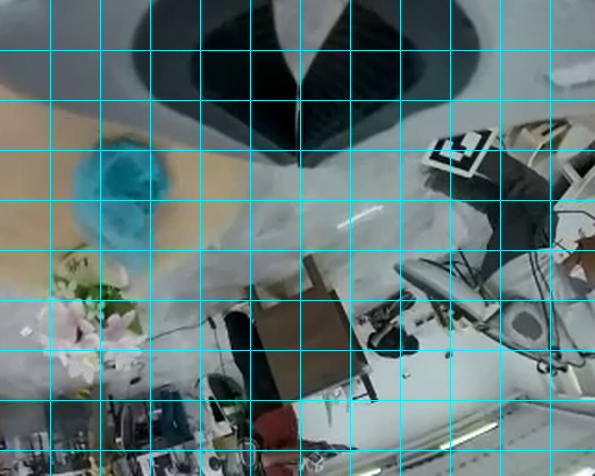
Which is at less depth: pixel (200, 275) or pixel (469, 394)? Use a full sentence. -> Of pixel (200, 275) and pixel (469, 394), the lower depth value goes to pixel (200, 275).
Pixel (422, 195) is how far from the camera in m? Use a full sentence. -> From the lens, pixel (422, 195) is about 1.62 meters away.
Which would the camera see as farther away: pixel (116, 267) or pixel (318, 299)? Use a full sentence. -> When pixel (116, 267) and pixel (318, 299) are compared by camera distance, the farther is pixel (318, 299).
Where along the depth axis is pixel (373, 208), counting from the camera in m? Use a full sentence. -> Pixel (373, 208) lies at roughly 1.55 meters from the camera.
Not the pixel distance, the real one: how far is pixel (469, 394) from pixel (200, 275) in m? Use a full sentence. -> The vector from pixel (469, 394) to pixel (200, 275) has a length of 5.00 meters.
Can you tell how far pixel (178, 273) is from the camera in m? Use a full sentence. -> Pixel (178, 273) lies at roughly 1.35 meters from the camera.
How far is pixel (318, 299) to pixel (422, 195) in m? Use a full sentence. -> The direct distance between pixel (318, 299) and pixel (422, 195) works out to 0.87 meters.
